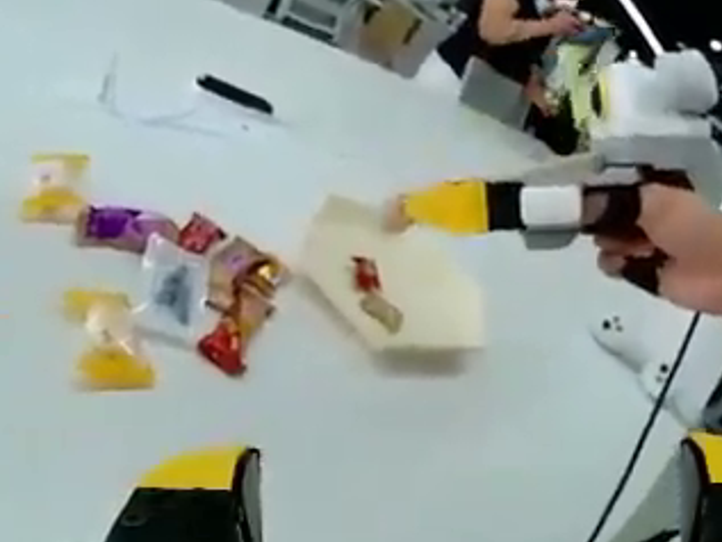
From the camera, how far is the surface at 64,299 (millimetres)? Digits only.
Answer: 280
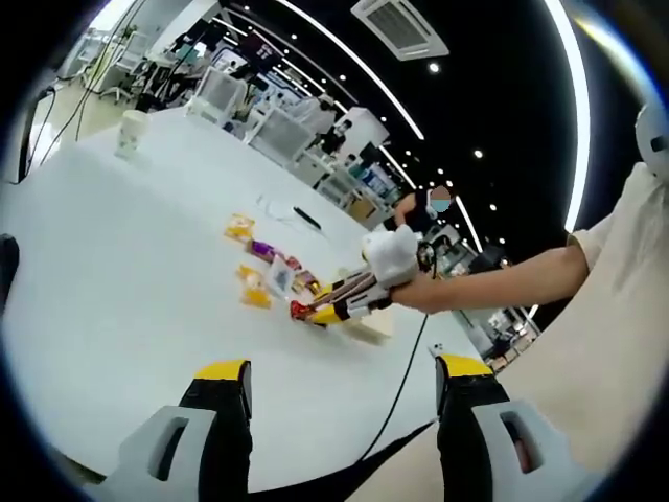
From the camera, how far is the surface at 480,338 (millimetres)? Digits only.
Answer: 4196
